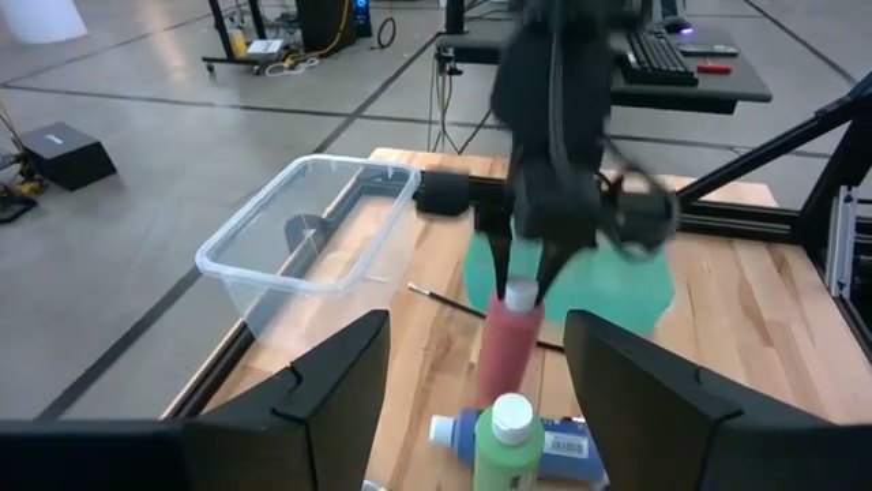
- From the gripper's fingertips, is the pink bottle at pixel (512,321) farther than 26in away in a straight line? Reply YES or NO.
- NO
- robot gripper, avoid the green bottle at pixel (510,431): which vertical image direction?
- up
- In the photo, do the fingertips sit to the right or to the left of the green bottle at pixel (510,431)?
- left
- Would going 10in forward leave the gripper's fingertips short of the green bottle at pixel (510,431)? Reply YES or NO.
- NO
